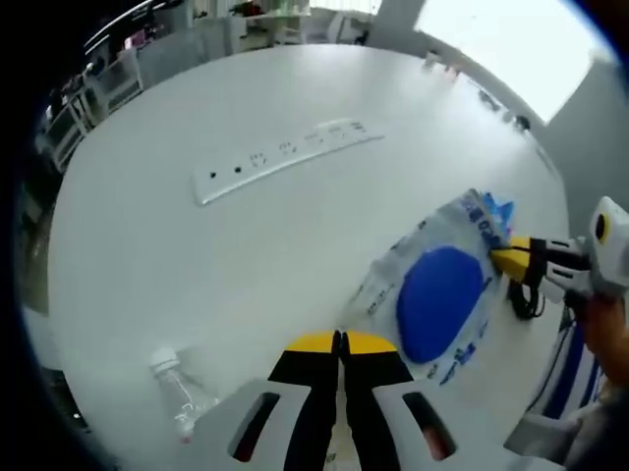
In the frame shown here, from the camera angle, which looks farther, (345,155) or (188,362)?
(345,155)

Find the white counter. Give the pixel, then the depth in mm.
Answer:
[197,264], 180 mm

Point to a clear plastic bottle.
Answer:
(177,384)

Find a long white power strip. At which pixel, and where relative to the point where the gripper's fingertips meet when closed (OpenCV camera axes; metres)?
(281, 159), offset (-0.065, -0.157, 0.125)

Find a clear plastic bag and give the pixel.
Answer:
(438, 295)

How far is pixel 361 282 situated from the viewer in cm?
20.6

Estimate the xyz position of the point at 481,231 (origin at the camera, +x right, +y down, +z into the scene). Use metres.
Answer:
(0.151, -0.011, 0.176)

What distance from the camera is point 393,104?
14.66 inches

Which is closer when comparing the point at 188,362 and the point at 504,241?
the point at 188,362

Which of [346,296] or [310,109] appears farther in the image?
[310,109]

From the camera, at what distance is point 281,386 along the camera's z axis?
0.205ft

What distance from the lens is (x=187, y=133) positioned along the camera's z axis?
0.805 ft

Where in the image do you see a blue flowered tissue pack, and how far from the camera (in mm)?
(496, 209), 276 mm

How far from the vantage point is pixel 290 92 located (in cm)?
32.6

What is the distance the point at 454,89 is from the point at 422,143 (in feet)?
2.132

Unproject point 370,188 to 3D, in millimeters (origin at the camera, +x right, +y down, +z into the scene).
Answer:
(45, -67, 255)

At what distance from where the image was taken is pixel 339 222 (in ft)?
0.749

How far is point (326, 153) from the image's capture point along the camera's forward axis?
26.7 cm

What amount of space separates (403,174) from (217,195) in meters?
0.250

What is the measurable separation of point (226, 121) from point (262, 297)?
287 millimetres

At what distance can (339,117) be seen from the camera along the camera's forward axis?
0.310 m

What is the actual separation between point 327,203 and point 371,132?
0.169 m
